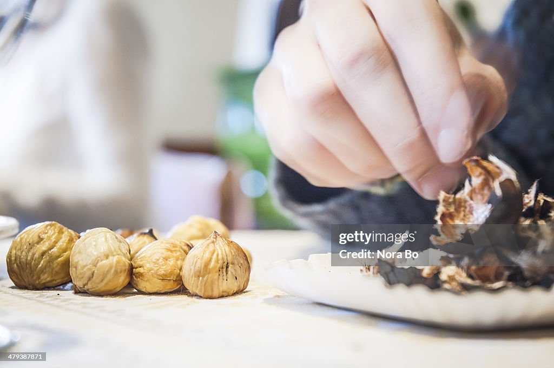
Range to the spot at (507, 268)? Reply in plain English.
The depth at the spot at (507, 268) is 0.241 m.

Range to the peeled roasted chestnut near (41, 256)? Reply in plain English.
The depth at the peeled roasted chestnut near (41, 256) is 0.292 m.

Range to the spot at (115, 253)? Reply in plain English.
The depth at the spot at (115, 253) is 0.285 m.

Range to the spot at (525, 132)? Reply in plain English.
The depth at the spot at (525, 132) is 0.399 m.

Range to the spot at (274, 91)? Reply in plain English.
The depth at the spot at (274, 91) is 0.388 m.

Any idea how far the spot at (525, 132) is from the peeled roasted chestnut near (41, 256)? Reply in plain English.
Measured in 3D, the distance from the spot at (525, 132) to the peeled roasted chestnut near (41, 256) is 0.255 m.

